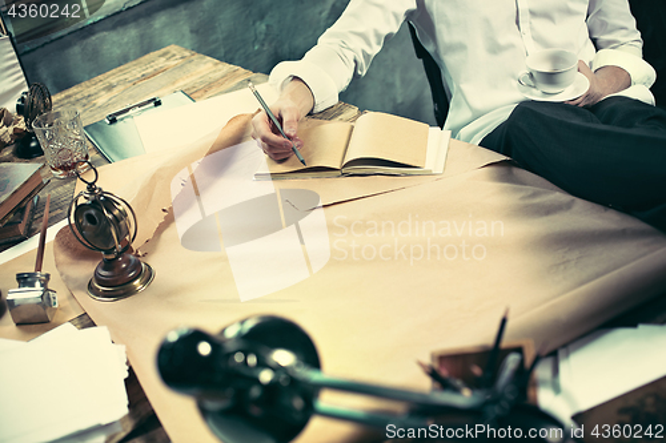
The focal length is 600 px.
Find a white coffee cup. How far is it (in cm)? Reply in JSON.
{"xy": [550, 71], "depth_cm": 101.9}
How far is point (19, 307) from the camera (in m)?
0.741
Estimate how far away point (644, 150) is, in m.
0.804
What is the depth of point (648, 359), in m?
0.645
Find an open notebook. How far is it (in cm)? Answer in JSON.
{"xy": [364, 149], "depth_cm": 92.5}
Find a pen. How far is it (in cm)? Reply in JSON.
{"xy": [275, 120], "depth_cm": 97.4}
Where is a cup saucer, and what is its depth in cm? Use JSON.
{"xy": [560, 96], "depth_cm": 103.5}
